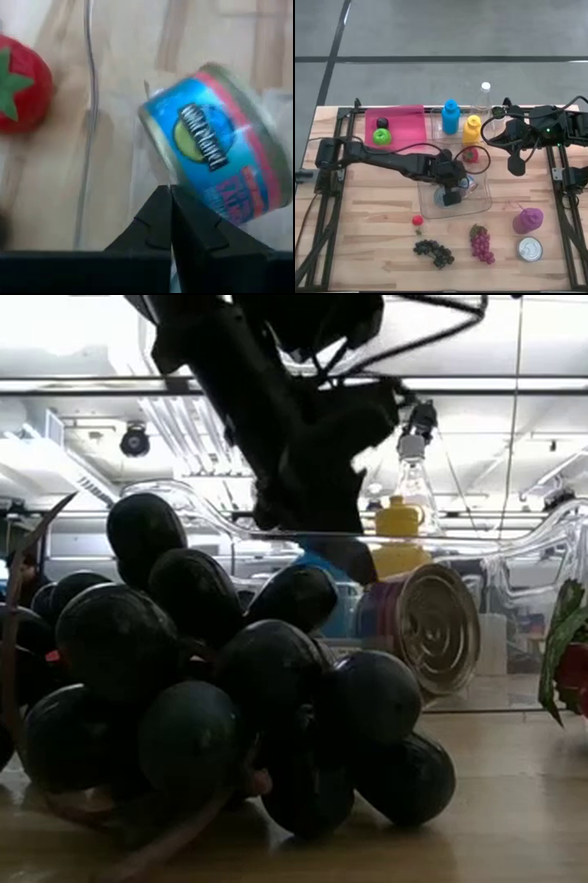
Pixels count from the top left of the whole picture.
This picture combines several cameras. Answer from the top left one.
Q: What's the as-the-crow-flies distance from the blue tuna can at (221, 155) to the surface at (94, 132)? Use meters. Round it.
A: ~0.12 m.
Q: The surface at (143, 243) or the surface at (32, 20): which one is farther away from the camera?
A: The surface at (32, 20).
Q: checking depth order, the blue tuna can at (221, 155) or the surface at (160, 216) nearer the camera?
A: The surface at (160, 216).
Q: From where the camera stands, is the surface at (198, 160) or the surface at (30, 130) closer?
A: The surface at (198, 160).
Q: How far into the scene is the surface at (94, 132), counting from the camera? Use meters. Round it.
A: ~0.20 m.
Q: Report the depth value at the surface at (269, 102). Use meters. Round it.
A: ~0.20 m.
Q: Please estimate how far the surface at (269, 102) lies from the surface at (32, 20). Use meters. Round it.
A: ~0.21 m.
